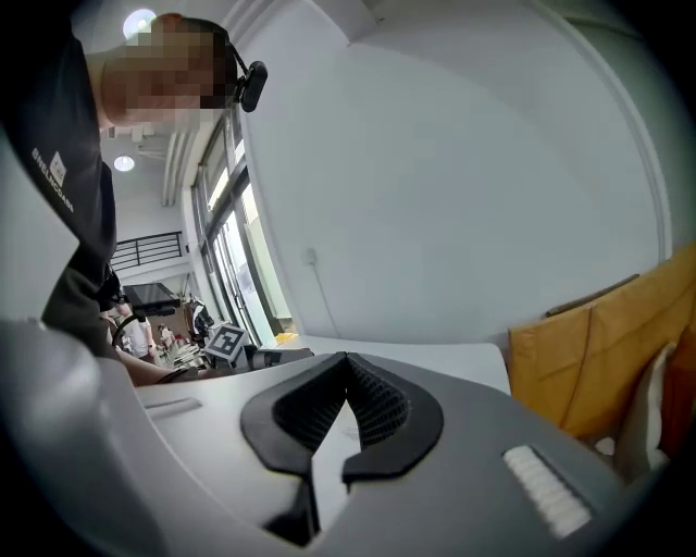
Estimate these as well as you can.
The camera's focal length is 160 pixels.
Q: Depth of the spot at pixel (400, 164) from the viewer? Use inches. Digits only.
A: 23.6
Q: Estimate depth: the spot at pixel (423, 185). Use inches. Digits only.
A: 22.8
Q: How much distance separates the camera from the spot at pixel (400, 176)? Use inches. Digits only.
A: 24.1
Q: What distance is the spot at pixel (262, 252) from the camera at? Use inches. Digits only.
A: 72.1
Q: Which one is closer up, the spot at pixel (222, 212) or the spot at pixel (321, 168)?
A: spot at pixel (321, 168)
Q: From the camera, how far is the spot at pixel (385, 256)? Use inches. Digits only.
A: 28.6
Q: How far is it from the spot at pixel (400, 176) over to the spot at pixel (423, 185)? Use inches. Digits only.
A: 4.0
